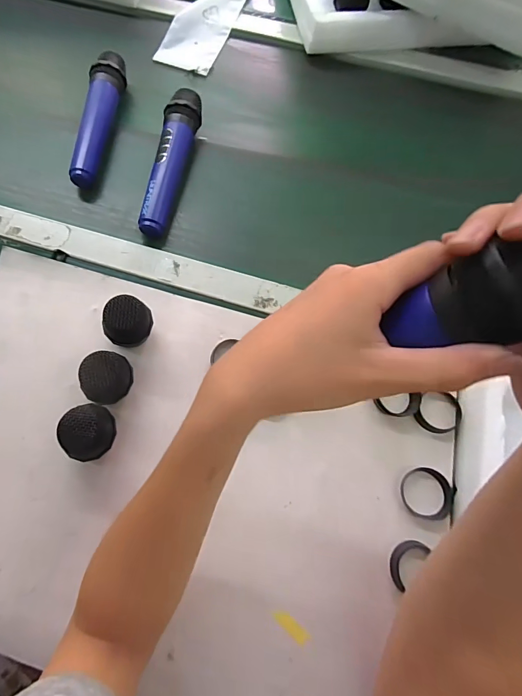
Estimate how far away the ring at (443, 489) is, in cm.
36.0
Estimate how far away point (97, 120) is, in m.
0.49
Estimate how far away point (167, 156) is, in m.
0.46
